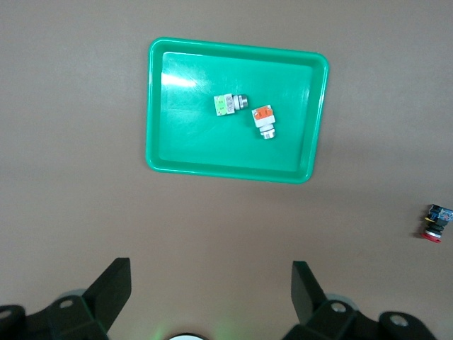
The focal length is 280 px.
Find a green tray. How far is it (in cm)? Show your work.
Location: (190, 138)
Edge pixels: (147, 103), (320, 120)
Span in the image = √((320 - 147)² + (120 - 103)²) = 174 px
Actual span ≈ 33.8 cm
Distance = focal length · actual span / span in the image = 280 · 33.8 / 174 = 54.4 cm
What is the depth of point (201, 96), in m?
0.543
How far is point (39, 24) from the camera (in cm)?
50.6
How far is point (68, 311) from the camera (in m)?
0.100
